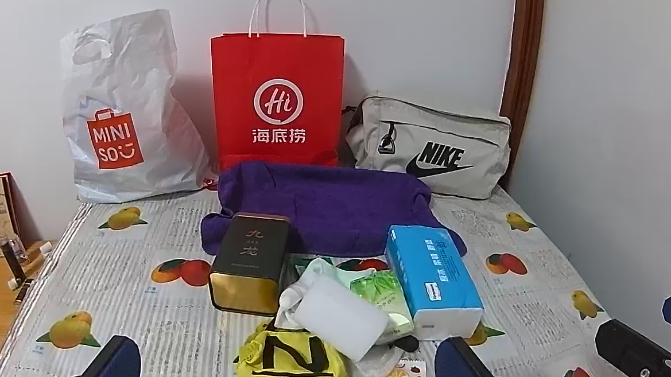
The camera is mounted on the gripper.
grip width for the dark tea tin (inches) = 3.2
the white foam block or the green wet-wipe pack near (380, 294) nearer camera = white foam block
less depth (the blue tissue pack near (432, 278) vs the white Miniso plastic bag near (122, 115)) = blue tissue pack
the purple towel observed depth (inches) = 23.5
farther target (the dark tea tin, the red Haidilao paper bag near (278, 98)) = red Haidilao paper bag
max dimension of the dark tea tin (inches) = 5.0
distance camera to the grey Nike pouch (inches) = 24.5
